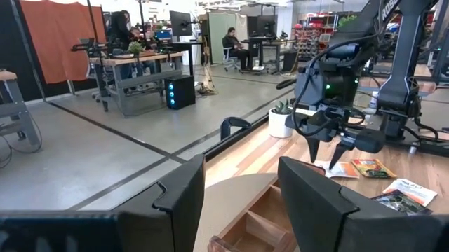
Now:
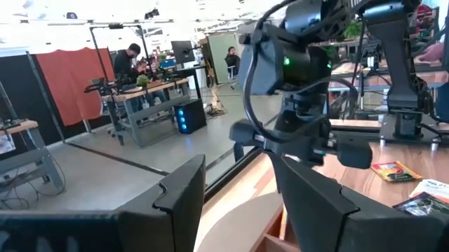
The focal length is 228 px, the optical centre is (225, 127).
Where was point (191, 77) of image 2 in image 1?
[186, 52]
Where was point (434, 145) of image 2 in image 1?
[413, 148]
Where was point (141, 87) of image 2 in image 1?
[132, 55]
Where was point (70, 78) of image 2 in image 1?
[57, 33]
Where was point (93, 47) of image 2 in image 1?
[85, 3]
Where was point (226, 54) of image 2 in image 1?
[225, 34]
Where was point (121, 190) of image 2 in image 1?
[101, 156]
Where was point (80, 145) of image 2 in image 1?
[61, 105]
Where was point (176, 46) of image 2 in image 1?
[174, 17]
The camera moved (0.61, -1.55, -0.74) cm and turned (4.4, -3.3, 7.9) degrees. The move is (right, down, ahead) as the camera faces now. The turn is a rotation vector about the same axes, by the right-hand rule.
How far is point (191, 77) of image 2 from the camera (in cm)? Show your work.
In image 1: (186, 52)
Lens distortion: small
With the camera's turn undone = (186, 52) rotated by (-4.4, 3.3, -7.9) degrees = (192, 76)
Shift in x = 192 - 191 = 1 px, too small to triangulate
Depth ≈ 457.7 cm
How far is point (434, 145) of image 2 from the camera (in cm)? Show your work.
In image 1: (413, 148)
Lens distortion: small
With the camera's turn undone = (413, 148) rotated by (-4.4, 3.3, -7.9) degrees = (440, 139)
Shift in x = 440 - 434 = 6 px, too small to triangulate
Depth ≈ 57.5 cm
